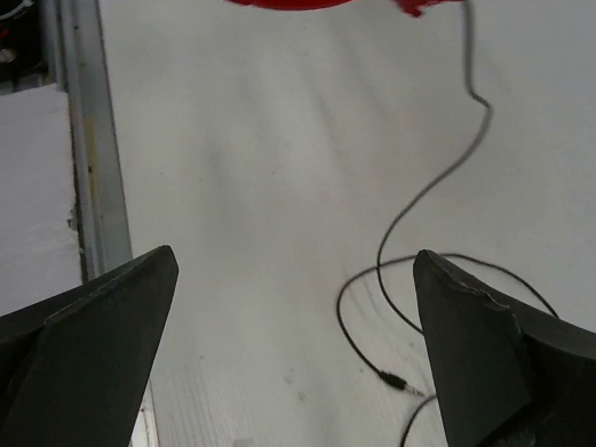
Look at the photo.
Q1. What is the distance between the small plug at (404, 384) and the spot at (469, 257), measured point to point?
A. 227 mm B. 59 mm C. 116 mm
A1. C. 116 mm

Q2. For this image, is the small plug at (404, 384) less than 220 mm away from the camera?
A. No B. Yes
A2. A. No

Q3. Assess if the spot at (444, 86) is at a larger distance from the camera than the spot at (469, 257).
A. No B. Yes
A3. B. Yes

